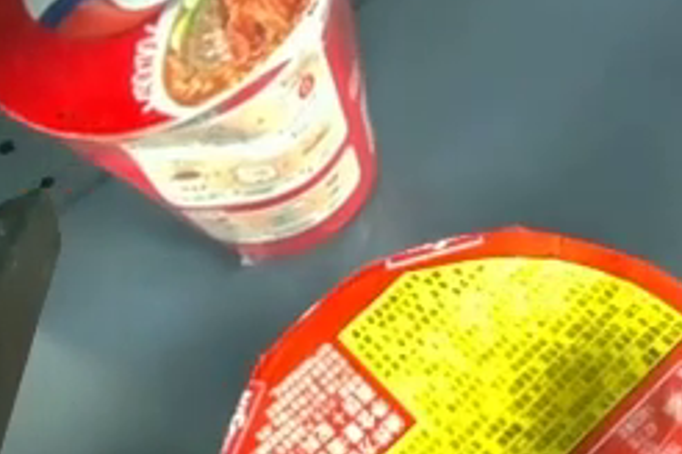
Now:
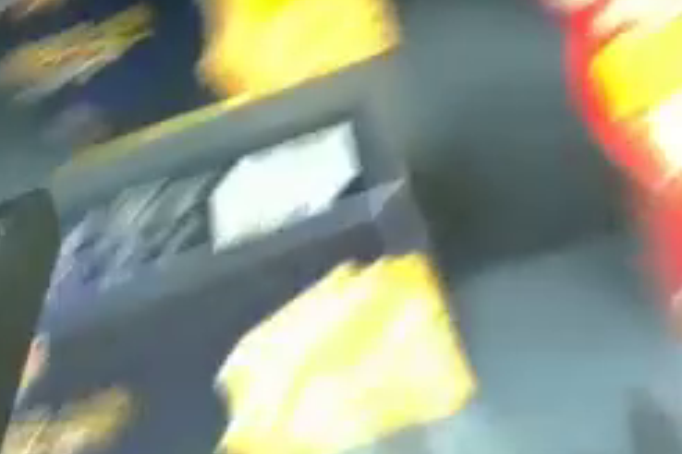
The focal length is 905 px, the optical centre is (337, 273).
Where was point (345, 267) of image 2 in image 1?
out of view
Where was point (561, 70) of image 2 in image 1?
hidden
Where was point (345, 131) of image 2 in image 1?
out of view
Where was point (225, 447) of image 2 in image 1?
out of view
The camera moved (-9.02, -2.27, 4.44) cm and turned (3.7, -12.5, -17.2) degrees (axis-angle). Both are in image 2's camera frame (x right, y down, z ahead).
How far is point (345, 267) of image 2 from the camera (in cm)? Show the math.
In image 1: out of view, so can't triangulate
Depth by eye ≈ 23.3 cm
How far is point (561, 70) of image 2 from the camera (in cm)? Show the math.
In image 1: hidden, so can't triangulate
Depth by eye ≈ 36.4 cm
